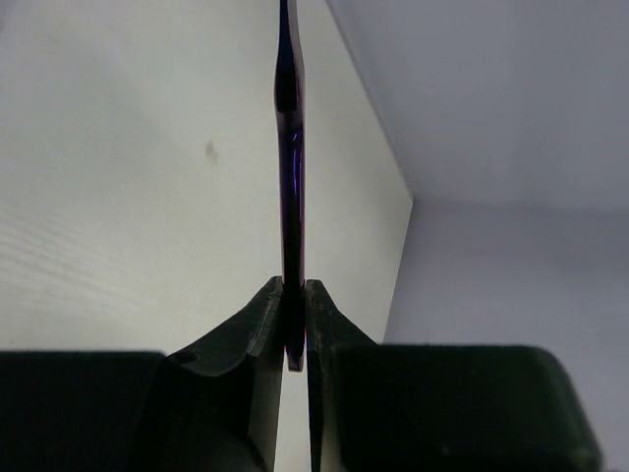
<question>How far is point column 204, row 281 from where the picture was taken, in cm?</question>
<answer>33.1</answer>
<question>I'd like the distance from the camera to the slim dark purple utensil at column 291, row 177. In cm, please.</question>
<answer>9.8</answer>
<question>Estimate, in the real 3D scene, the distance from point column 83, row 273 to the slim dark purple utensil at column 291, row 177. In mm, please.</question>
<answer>197</answer>
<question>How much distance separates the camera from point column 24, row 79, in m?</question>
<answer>0.198</answer>
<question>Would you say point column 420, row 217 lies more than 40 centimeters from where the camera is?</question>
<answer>yep</answer>
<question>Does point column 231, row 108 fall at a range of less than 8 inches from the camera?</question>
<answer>nope</answer>
